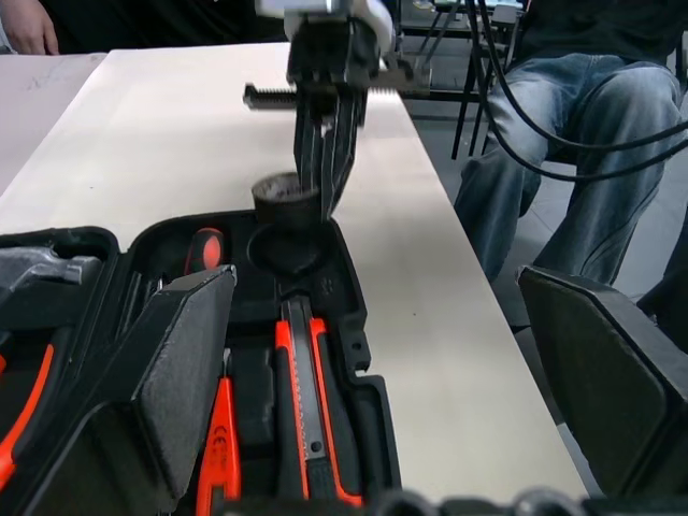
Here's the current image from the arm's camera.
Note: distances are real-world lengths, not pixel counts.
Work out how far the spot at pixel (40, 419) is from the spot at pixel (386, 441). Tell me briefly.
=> Roughly 15.7 cm in a straight line.
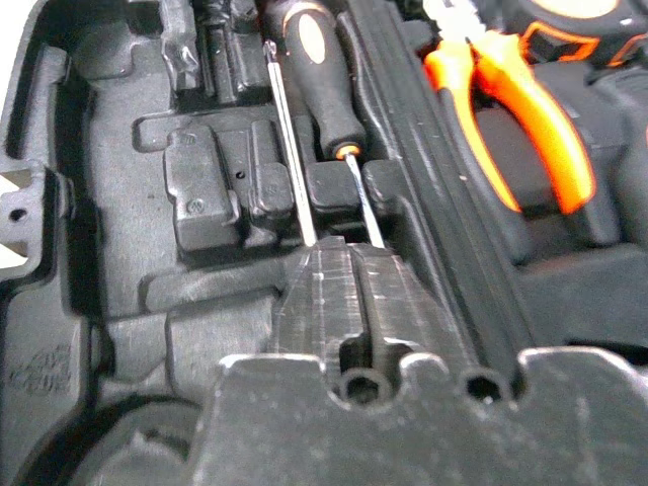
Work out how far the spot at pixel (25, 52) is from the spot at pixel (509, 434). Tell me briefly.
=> Roughly 18.9 cm in a straight line.
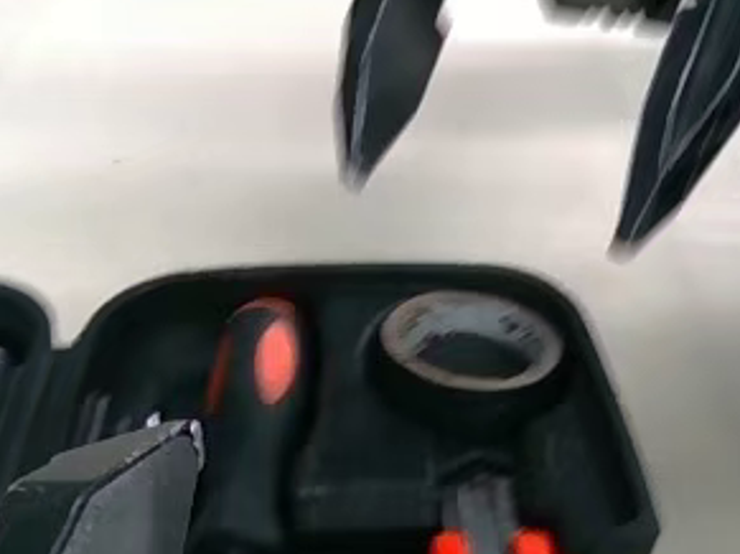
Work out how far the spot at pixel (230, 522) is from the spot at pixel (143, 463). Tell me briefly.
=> Roughly 14.2 cm in a straight line.
